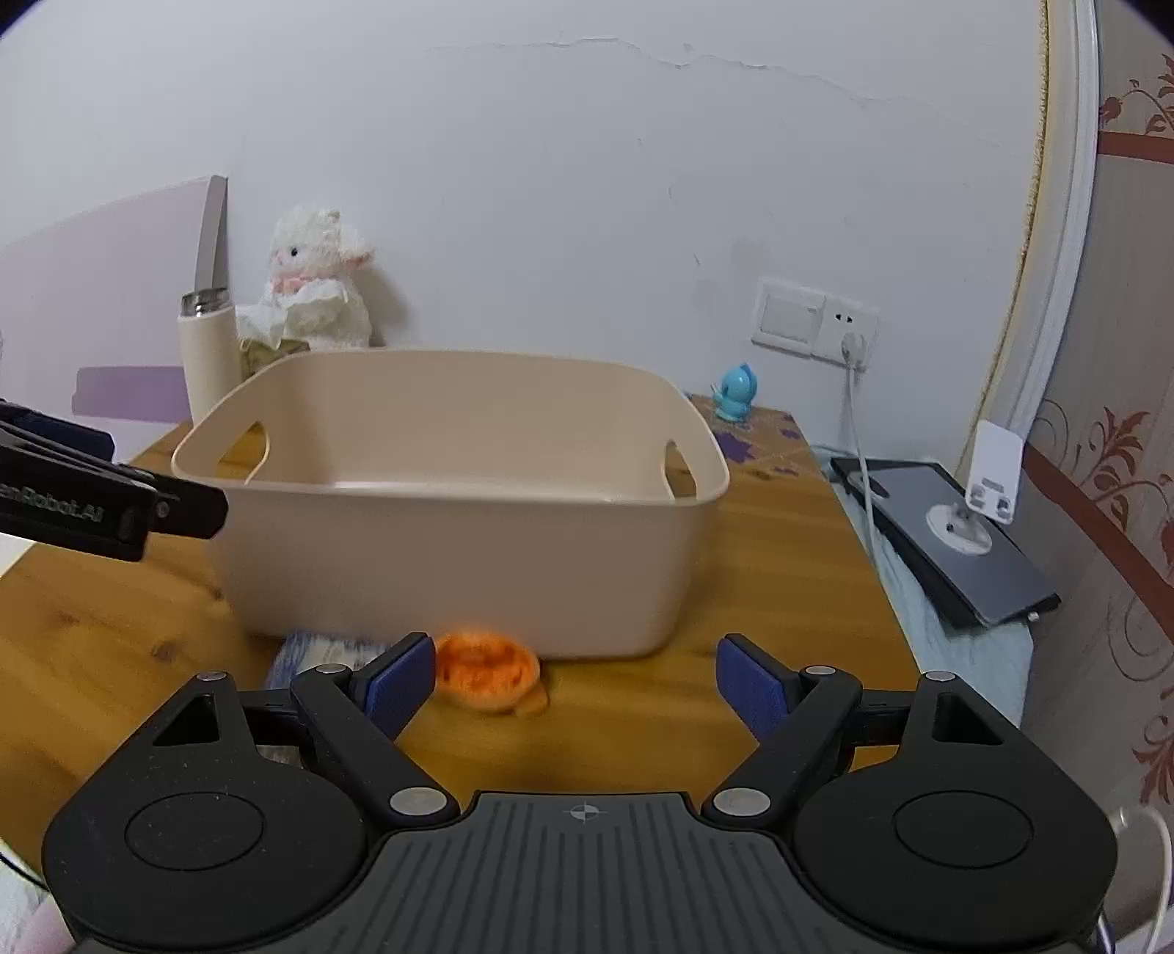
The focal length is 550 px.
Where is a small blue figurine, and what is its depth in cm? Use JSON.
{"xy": [739, 385], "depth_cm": 63.7}
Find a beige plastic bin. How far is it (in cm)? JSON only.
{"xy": [381, 452], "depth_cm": 42.7}
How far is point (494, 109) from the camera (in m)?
0.542
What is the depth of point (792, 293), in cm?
64.2
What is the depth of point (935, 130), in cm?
48.1
